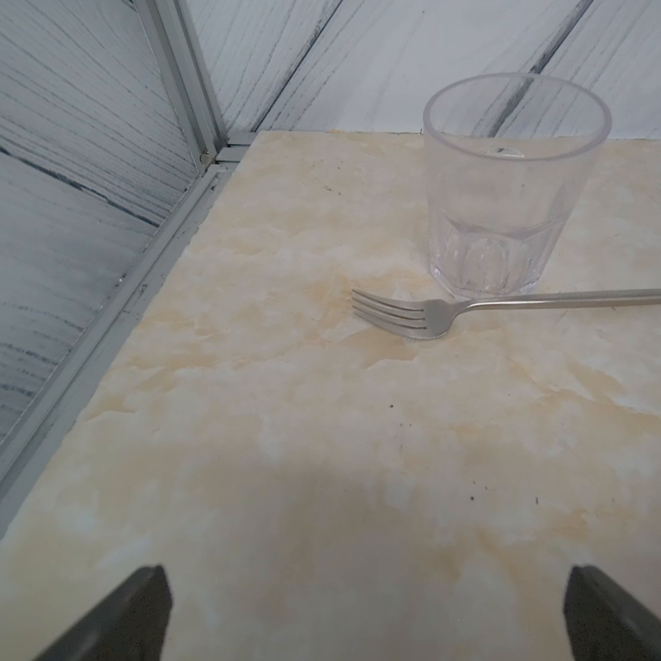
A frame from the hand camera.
Query: With a tolerance of 2 centimeters, is the gripper pointed at the fork near (419, 319)?
Result: No.
Query: How far into the scene is the fork near (419, 319), counting from the camera? Use cm.
Result: 23.3 centimeters.
